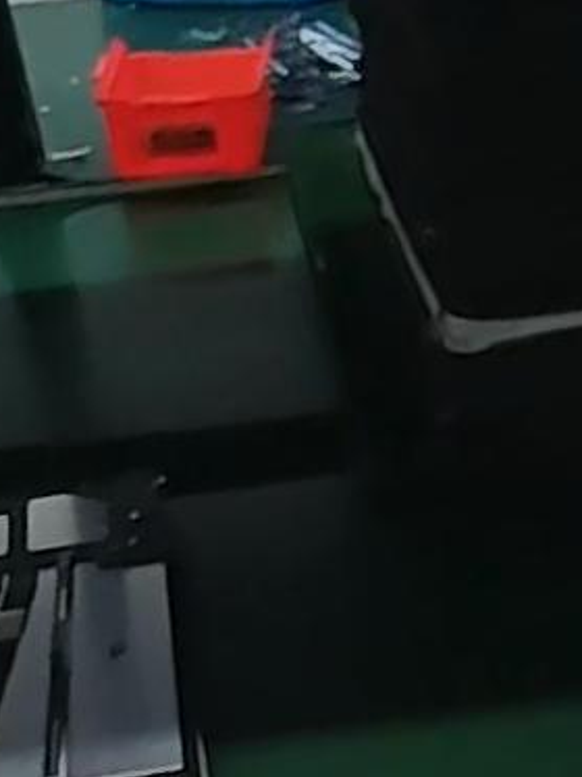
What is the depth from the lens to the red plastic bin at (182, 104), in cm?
90.8
